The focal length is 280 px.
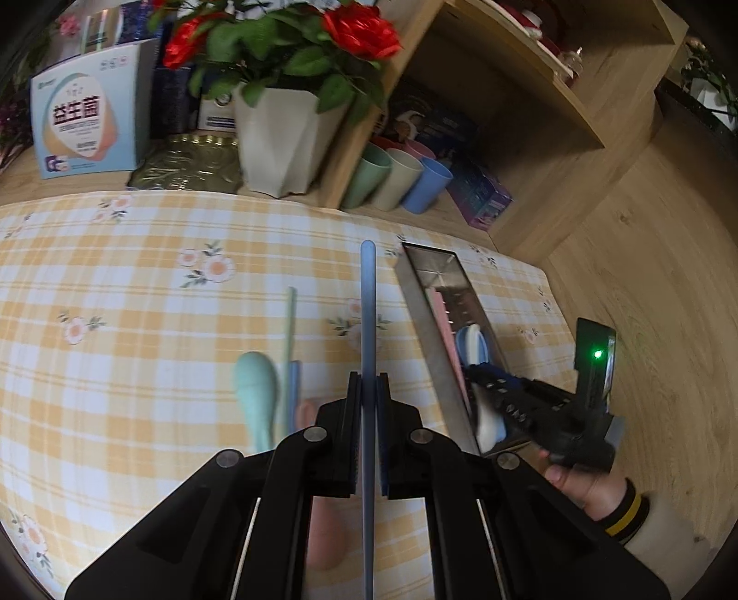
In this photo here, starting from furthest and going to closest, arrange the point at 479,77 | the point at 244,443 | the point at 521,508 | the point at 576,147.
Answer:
the point at 479,77
the point at 576,147
the point at 244,443
the point at 521,508

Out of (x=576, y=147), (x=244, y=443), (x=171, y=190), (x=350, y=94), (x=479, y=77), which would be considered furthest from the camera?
(x=479, y=77)

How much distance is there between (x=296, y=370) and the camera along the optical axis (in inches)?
9.74

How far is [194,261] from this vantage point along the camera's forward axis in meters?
0.263

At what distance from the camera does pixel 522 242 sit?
21.39 inches

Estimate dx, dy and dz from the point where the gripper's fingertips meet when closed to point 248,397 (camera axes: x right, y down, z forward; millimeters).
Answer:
(-94, 37, 73)

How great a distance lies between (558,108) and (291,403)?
67.2cm

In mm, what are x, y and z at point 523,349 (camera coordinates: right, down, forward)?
(252, 68, 405)

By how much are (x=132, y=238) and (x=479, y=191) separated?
25.91 inches

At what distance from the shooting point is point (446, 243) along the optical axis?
48.1cm

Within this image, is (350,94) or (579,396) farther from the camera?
(350,94)

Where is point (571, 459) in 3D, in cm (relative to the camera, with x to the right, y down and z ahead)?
(15.6, 11.6, 15.1)

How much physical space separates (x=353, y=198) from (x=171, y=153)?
36.6 cm

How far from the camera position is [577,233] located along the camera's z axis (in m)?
0.517

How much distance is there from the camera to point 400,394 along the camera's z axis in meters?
0.276

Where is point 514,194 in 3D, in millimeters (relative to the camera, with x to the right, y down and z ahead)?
(342, -260, 555)

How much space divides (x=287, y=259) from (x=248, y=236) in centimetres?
5.8

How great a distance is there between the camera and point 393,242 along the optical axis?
16.33 inches

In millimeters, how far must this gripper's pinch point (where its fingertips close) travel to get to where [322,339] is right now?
153

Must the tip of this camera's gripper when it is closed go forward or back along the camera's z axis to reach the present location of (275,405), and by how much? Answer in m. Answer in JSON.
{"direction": "forward", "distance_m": 0.082}

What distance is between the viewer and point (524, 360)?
391mm

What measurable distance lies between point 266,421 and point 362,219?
1.045ft

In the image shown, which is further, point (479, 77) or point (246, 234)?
point (479, 77)

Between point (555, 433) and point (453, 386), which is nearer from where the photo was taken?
point (555, 433)

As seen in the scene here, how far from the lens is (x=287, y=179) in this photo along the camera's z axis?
376 mm

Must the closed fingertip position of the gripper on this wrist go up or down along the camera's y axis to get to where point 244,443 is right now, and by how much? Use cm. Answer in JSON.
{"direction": "down", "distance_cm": 7.4}

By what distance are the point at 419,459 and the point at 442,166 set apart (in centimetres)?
54.8
